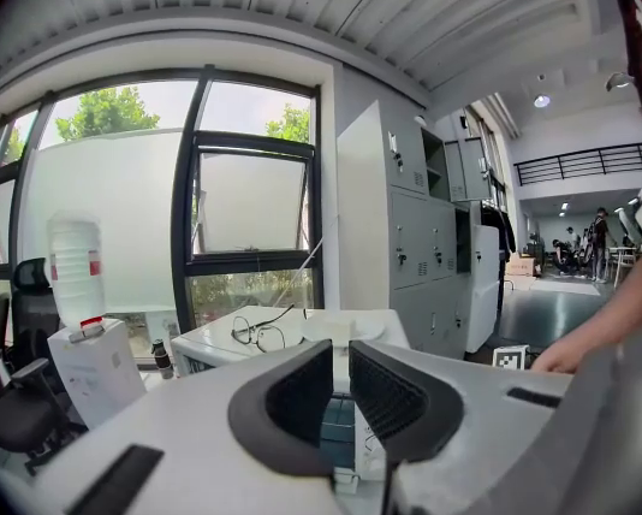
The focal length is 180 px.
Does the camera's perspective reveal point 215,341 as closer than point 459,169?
Yes

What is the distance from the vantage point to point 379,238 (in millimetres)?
750

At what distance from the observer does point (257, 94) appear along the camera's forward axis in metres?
1.146

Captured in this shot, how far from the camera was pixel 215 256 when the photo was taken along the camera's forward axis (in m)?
1.067

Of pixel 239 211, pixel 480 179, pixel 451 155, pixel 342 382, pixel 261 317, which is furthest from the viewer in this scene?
pixel 239 211

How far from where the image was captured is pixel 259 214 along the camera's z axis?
133.7cm

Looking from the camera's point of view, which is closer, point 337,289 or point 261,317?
point 261,317

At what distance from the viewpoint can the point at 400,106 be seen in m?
1.334

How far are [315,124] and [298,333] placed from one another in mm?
1520

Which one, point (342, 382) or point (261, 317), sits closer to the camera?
point (342, 382)

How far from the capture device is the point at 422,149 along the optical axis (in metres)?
0.797

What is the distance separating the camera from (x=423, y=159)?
0.799 metres

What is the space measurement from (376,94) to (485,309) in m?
2.051

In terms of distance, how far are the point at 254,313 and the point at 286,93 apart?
1.755 m

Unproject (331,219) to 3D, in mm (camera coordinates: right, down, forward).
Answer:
(64, -245, 1150)

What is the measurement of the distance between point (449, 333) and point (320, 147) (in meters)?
1.593

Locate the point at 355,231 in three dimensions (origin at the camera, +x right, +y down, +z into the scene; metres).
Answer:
(0.176, -0.134, 0.915)

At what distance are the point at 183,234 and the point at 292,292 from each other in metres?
0.881

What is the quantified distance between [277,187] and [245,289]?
800 mm

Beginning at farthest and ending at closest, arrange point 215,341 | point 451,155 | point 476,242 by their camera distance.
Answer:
1. point 476,242
2. point 451,155
3. point 215,341

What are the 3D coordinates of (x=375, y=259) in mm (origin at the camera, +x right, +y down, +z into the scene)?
(242, 9, 779)

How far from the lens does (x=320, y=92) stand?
4.045 ft

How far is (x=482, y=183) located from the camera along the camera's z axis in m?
0.779
